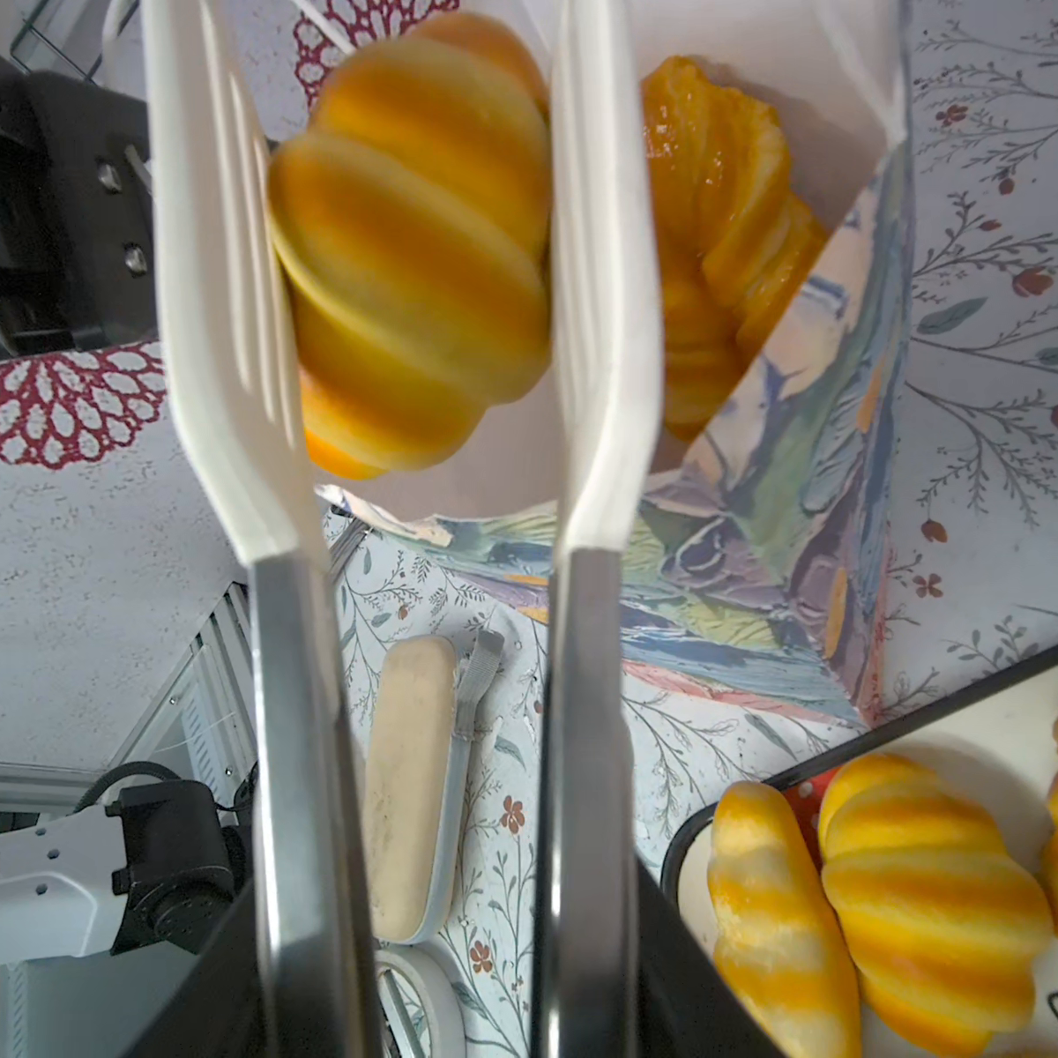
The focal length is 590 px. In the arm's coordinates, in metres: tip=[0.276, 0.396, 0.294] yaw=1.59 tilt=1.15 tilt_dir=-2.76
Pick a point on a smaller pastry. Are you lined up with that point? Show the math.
Smaller pastry: at (781, 957)
Where the gripper would land if lowered straight down: (786, 880)
Gap right in the picture ≈ -0.008 m
Gap up in the picture ≈ -0.024 m
Picture right, in the arm's axes = (cos(yaw), sin(yaw)) = (cos(1.59), sin(1.59)) = (-0.019, 1.000)
Picture up, in the arm's axes = (-sin(yaw), cos(yaw)) = (-1.000, -0.019)
Move = gap right × picture right + gap up × picture up = -0.008 × (-0.019, 1.000) + (-0.024) × (-1.000, -0.019) = (0.024, -0.008) m
Goal = tip + move = (0.276, 0.396) + (0.024, -0.008) = (0.300, 0.388) m
Distance to move = √(0.024² + (-0.008)²) = 0.025 m
Lined up (within 0.02 m)? 0.025 ≥ 0.02, so no
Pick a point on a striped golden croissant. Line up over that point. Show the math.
Striped golden croissant: at (411, 182)
Where the gripper would land if lowered straight down: (786, 880)
Gap right in the picture ≈ 0.031 m, after correcting for the viewing angle (in raw pixels, the point is left of the landing spot)
Gap up in the picture ≈ 0.079 m
Picture right, in the arm's axes = (cos(yaw), sin(yaw)) = (cos(1.59), sin(1.59)) = (-0.019, 1.000)
Picture up, in the arm's axes = (-sin(yaw), cos(yaw)) = (-1.000, -0.019)
Move = gap right × picture right + gap up × picture up = 0.031 × (-0.019, 1.000) + 0.079 × (-1.000, -0.019) = (-0.080, 0.029) m
Goal = tip + move = (0.276, 0.396) + (-0.080, 0.029) = (0.196, 0.425) m
Distance to move = √((-0.080)² + 0.029²) = 0.085 m
Already lined up (within 0.02 m)? 0.085 ≥ 0.02, so no
